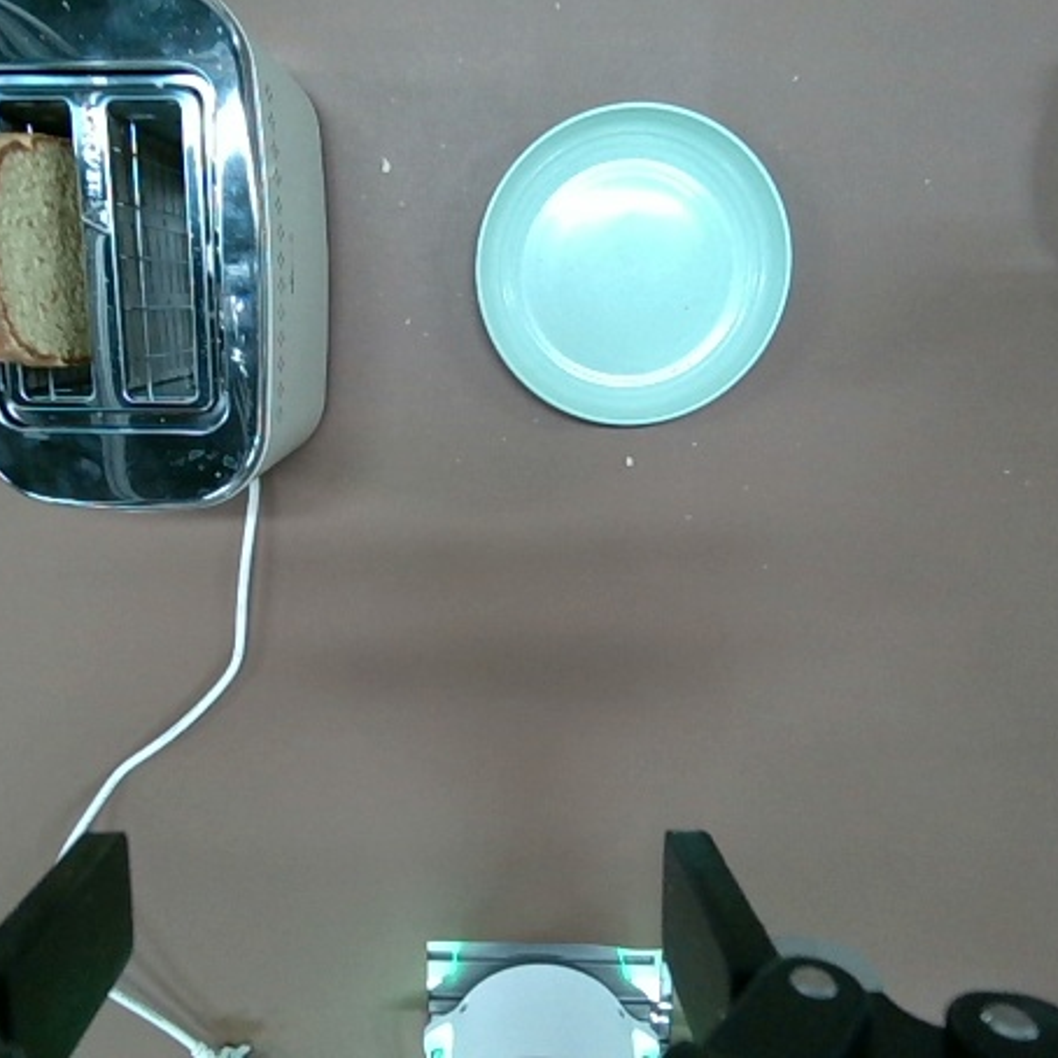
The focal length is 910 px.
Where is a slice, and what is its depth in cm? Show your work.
Pixel: (17, 206)
Opposite edges: (10, 133), (29, 365)
Size in pixels = sqrt((29 - 10)^2 + (365 - 133)^2) = 233 px
True size ≈ 10.1 cm
Distance = focal length * true size / size in pixels = 910 * 10.1 / 233 = 39.4 cm
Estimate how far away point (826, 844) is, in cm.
68.2
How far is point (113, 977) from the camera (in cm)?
14.1
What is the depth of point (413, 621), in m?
0.654
